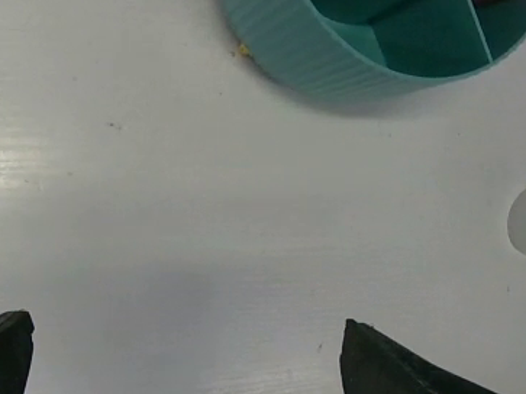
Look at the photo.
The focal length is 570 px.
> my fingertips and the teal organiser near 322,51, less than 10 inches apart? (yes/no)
yes
